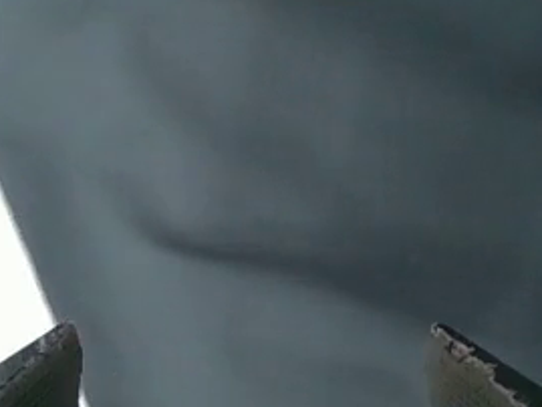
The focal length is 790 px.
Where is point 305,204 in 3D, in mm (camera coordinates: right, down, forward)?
(10, 0, 257)

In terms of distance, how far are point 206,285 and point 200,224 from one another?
0.021 meters

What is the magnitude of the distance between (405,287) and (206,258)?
7.2 cm

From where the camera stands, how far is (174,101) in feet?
0.914

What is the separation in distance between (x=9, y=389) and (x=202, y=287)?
17.1 cm

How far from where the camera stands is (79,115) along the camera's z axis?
300 mm

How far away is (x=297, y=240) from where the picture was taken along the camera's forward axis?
0.848 ft

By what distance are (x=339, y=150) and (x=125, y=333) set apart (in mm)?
110

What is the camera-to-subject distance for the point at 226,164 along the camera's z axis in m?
0.270

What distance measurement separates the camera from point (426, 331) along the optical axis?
0.787 feet

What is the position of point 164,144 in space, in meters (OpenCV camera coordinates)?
(-0.040, -0.022, 0.282)

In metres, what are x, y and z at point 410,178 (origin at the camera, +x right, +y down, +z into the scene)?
(0.041, -0.008, 0.240)

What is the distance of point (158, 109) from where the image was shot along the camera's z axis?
28.2 cm

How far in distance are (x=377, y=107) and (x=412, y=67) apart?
16 mm

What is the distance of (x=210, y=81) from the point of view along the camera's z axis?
10.67 inches

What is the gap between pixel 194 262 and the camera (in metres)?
0.276

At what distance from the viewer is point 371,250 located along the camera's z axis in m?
0.247

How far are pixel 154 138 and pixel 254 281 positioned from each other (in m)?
0.064
